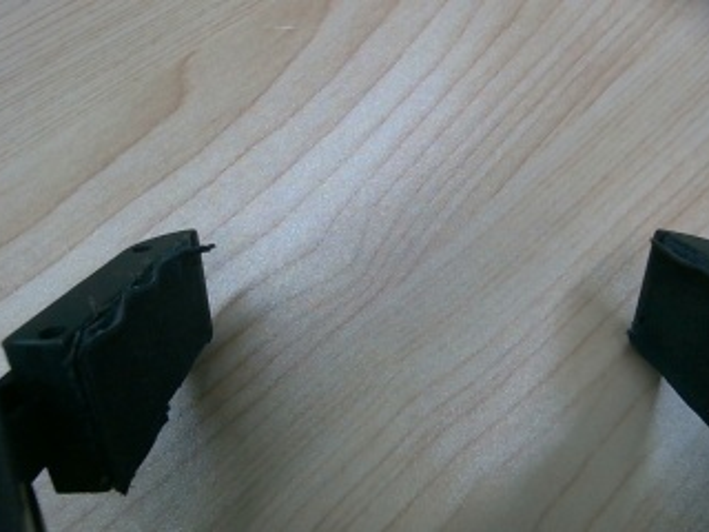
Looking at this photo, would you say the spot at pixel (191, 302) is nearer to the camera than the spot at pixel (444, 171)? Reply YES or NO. YES
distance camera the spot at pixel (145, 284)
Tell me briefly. That's 74 mm.
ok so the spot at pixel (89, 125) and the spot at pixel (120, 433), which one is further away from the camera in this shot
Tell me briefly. The spot at pixel (89, 125) is more distant.
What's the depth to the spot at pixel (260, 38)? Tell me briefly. Roughly 133 mm from the viewpoint.
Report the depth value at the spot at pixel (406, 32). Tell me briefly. 131 mm or so.
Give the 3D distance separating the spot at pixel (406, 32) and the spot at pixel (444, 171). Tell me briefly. Around 46 mm.
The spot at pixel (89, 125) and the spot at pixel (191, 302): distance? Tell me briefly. It comes to 69 mm.
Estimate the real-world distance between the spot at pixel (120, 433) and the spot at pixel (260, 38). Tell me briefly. Roughly 107 mm.
